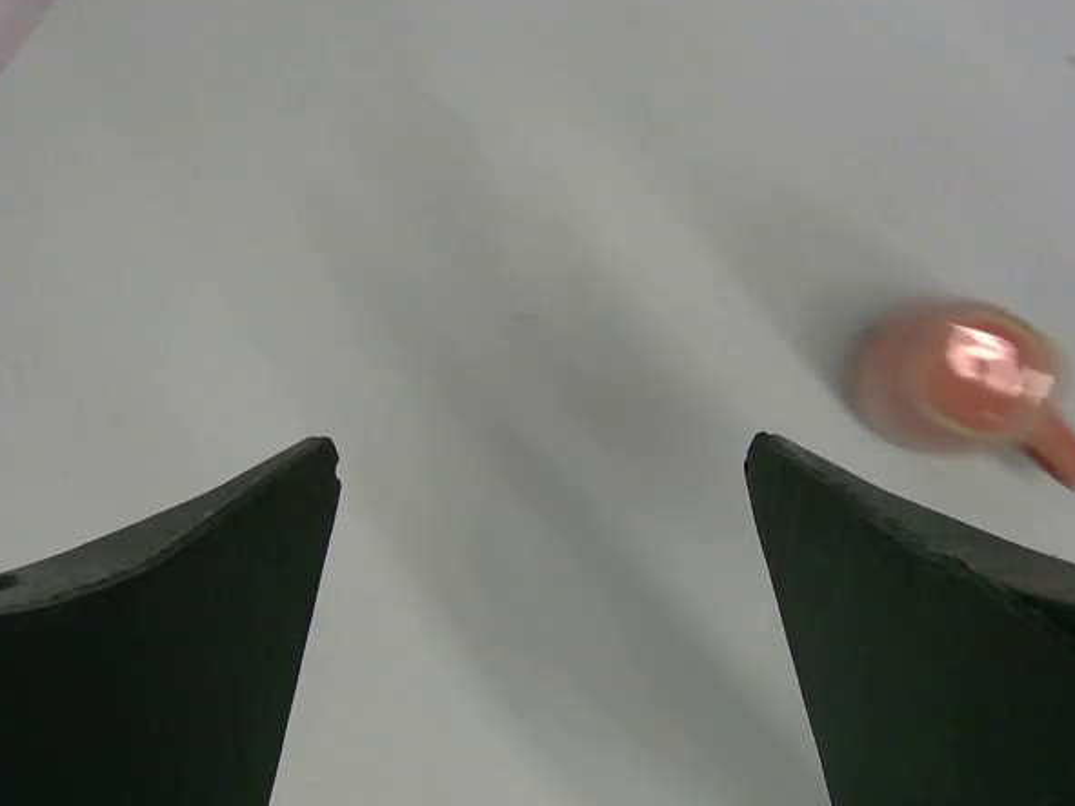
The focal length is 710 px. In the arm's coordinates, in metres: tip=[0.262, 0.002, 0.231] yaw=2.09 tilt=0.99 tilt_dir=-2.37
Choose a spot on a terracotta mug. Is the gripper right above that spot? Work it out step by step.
Terracotta mug: at (952, 377)
Where the gripper would land: (703, 430)
Error right in the image ≈ 0.098 m
Error up in the image ≈ 0.020 m
Image right, in the arm's axes = (cos(yaw), sin(yaw)) = (cos(2.09), sin(2.09)) = (-0.496, 0.868)
Image up, in the arm's axes = (-sin(yaw), cos(yaw)) = (-0.868, -0.496)
Move = error right × image right + error up × image up = 0.098 × (-0.496, 0.868) + 0.020 × (-0.868, -0.496) = (-0.066, 0.075) m
Goal = tip + move = (0.262, 0.002) + (-0.066, 0.075) = (0.196, 0.077) m
Distance to move = √((-0.066)² + 0.075²) = 0.100 m
Lined up (within 0.02 m)? 0.100 ≥ 0.02, so no
